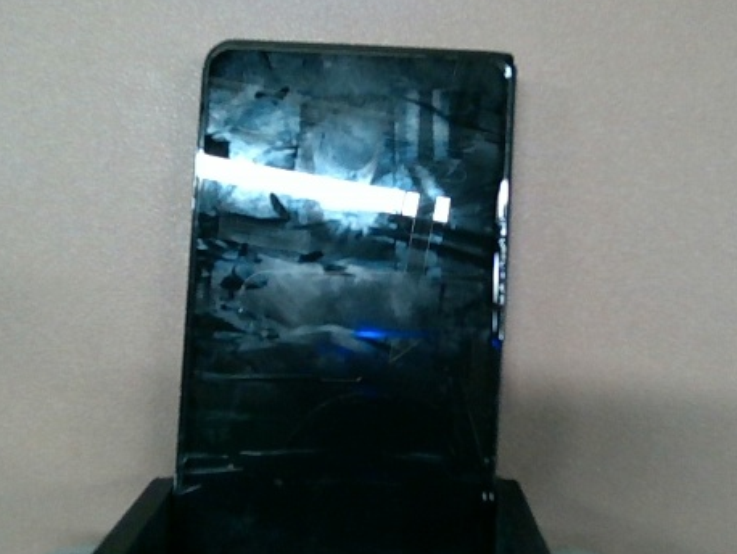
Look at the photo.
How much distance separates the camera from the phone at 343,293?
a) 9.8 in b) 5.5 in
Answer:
b)
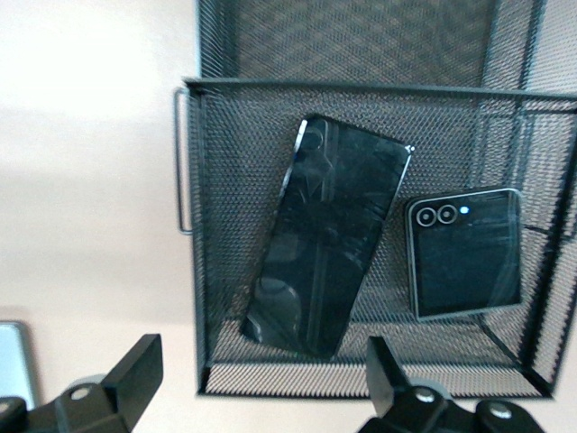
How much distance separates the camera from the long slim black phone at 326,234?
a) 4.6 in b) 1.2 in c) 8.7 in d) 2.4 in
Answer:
c)
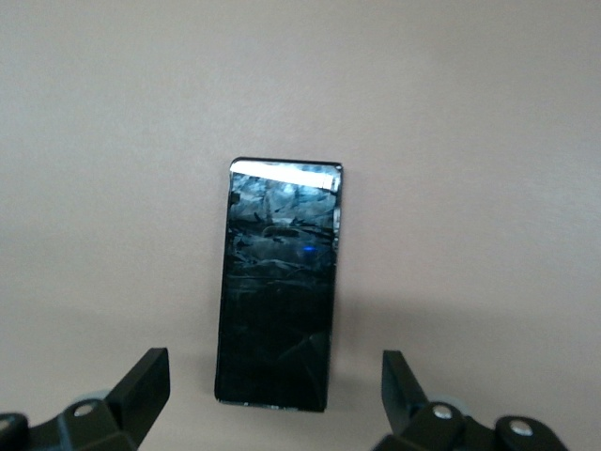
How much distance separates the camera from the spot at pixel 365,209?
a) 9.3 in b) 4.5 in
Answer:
a)
